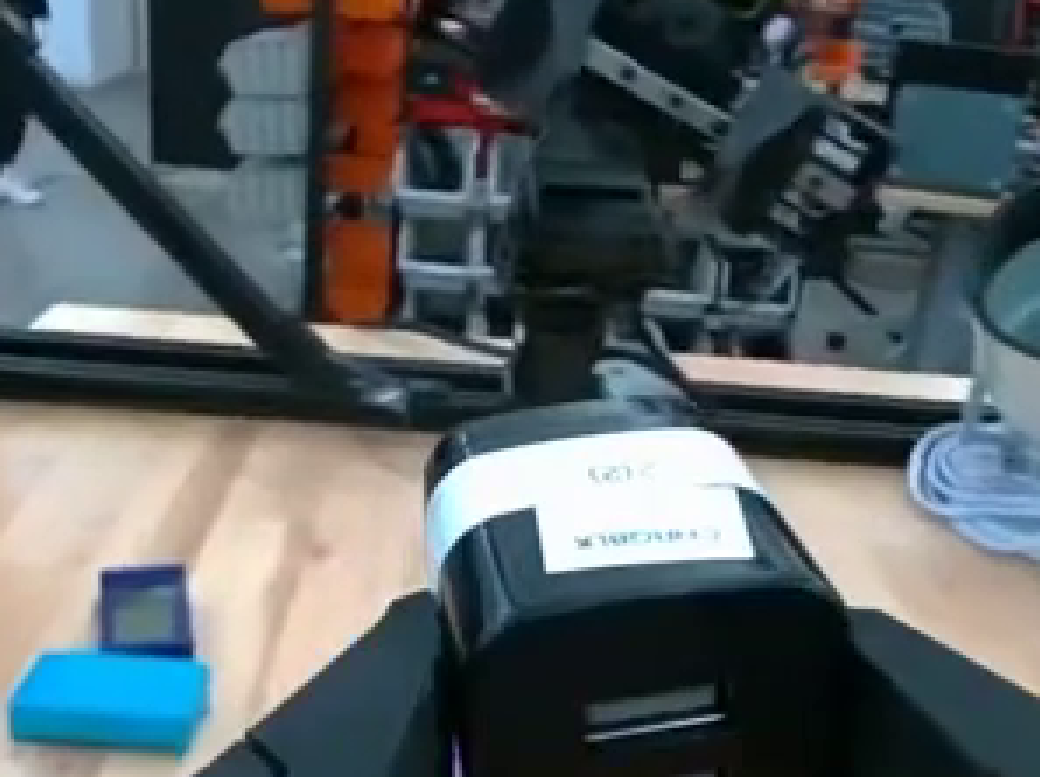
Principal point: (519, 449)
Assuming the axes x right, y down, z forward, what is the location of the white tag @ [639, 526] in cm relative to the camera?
(1.0, 0.6, 9.4)
